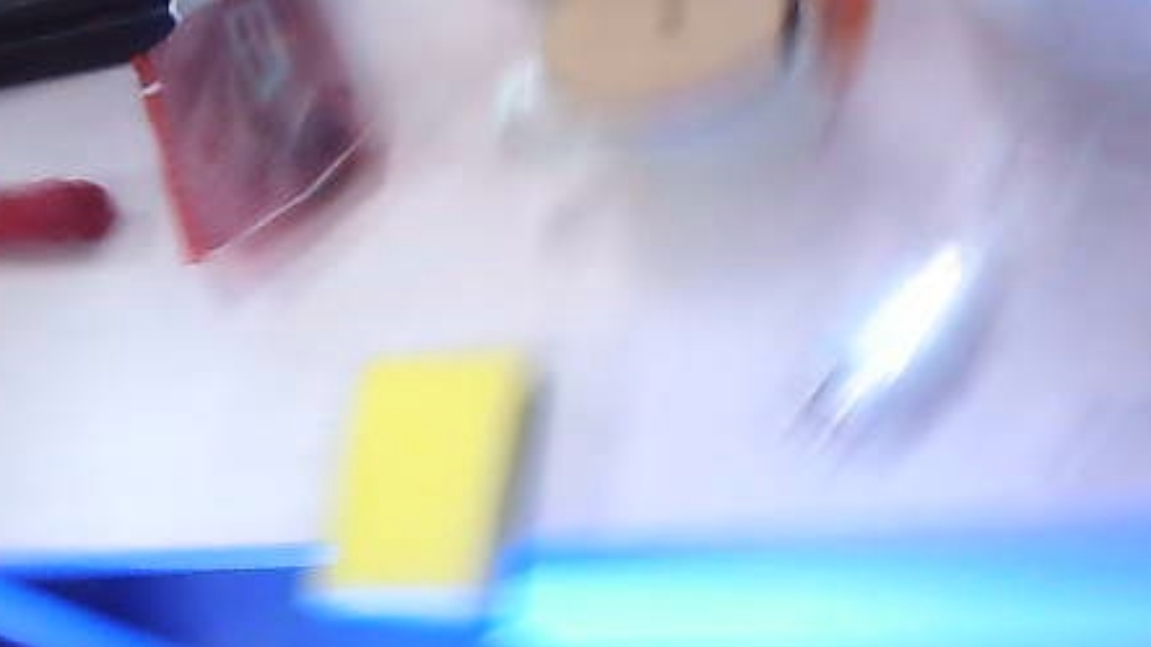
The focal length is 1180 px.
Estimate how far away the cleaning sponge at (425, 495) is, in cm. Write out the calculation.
True size ≈ 10.3 cm
Edges: (399, 616), (457, 352)
Size in pixels = sqrt((457 - 399)^2 + (616 - 352)^2) = 270 px
Depth = focal length * true size / size in pixels = 1180 * 10.3 / 270 = 45.0 cm
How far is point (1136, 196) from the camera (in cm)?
39.5
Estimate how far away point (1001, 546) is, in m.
0.37
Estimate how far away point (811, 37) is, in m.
0.41
